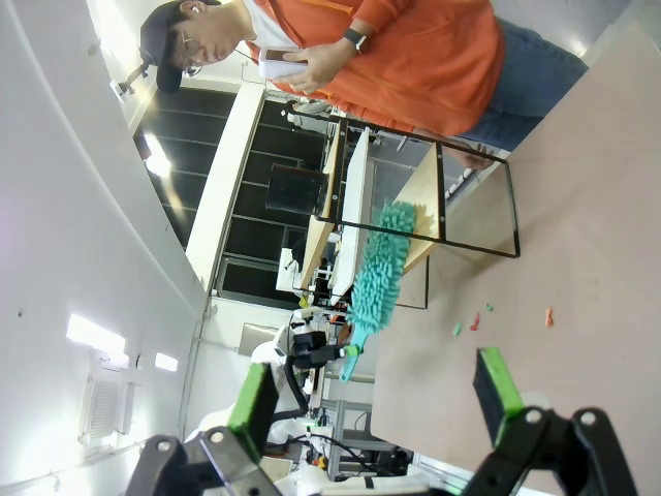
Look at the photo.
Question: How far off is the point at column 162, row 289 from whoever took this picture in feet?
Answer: roughly 12.2 ft

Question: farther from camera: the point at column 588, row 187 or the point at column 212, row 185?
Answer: the point at column 212, row 185

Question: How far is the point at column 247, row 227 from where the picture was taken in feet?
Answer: roughly 15.8 ft

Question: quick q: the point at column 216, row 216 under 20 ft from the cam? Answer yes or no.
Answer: yes

